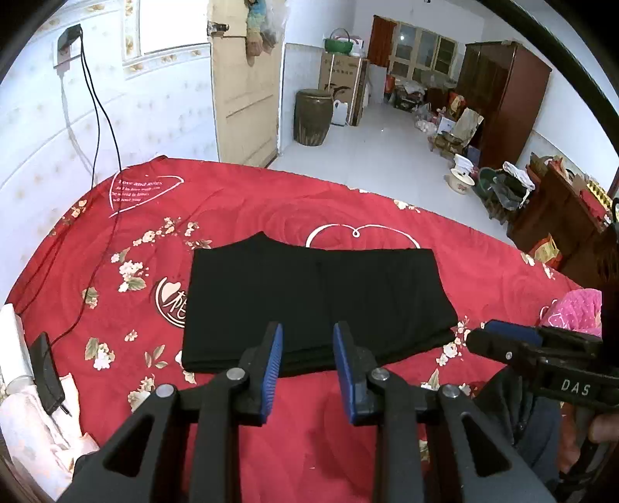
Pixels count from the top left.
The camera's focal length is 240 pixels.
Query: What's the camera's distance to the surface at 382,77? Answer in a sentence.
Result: It's about 333.1 centimeters away.
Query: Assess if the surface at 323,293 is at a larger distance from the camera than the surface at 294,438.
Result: Yes.
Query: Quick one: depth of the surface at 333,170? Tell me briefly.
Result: About 173.9 centimeters.
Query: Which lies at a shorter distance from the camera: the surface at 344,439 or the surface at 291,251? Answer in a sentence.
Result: The surface at 344,439 is nearer.
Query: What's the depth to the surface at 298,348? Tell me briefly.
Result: 29.8 centimeters.
